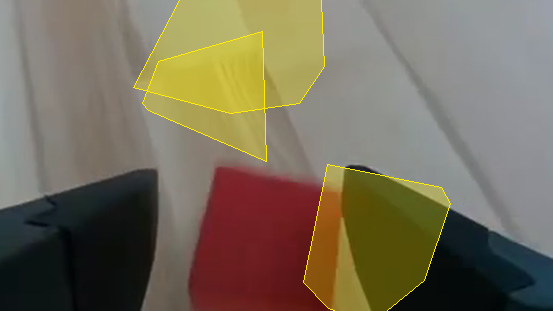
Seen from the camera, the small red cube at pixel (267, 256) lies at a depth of 11cm.
